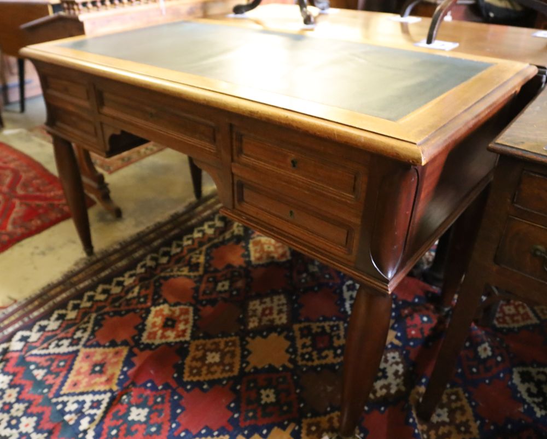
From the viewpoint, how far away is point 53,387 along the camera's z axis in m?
1.31

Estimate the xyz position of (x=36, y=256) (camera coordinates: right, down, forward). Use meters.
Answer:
(-0.99, 0.16, 1.87)

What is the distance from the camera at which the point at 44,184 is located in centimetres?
237

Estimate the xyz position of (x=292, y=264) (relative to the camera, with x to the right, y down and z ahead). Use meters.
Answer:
(0.08, 0.18, 1.78)

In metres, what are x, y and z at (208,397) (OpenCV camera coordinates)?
(-0.18, 0.51, 1.27)

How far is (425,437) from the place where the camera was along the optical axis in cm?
117

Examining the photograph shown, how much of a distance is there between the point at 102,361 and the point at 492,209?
119 cm

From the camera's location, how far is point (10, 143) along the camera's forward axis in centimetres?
286

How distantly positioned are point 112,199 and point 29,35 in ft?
2.78

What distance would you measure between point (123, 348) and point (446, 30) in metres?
1.50

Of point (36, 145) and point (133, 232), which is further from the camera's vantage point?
point (36, 145)

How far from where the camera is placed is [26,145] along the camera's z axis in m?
2.84

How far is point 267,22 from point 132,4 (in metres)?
0.53

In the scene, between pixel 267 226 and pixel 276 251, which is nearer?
pixel 267 226

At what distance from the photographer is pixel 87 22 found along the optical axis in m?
1.54

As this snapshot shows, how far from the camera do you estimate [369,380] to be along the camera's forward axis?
103cm

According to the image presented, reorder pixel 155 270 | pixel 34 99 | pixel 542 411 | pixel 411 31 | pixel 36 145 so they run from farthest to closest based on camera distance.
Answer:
pixel 34 99
pixel 36 145
pixel 155 270
pixel 411 31
pixel 542 411

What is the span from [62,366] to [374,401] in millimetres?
950

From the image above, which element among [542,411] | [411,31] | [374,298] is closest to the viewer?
[374,298]

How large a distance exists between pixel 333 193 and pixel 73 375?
1022 mm

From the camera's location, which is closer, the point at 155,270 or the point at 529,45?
the point at 529,45

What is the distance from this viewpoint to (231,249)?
189 cm

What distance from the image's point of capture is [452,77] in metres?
0.96
